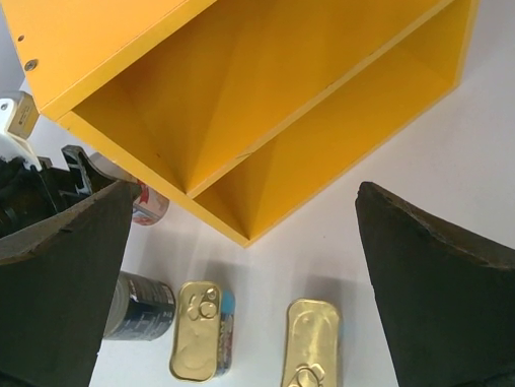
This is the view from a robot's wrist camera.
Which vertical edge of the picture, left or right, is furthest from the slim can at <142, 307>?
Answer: right
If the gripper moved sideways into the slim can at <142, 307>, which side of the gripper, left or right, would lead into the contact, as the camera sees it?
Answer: left
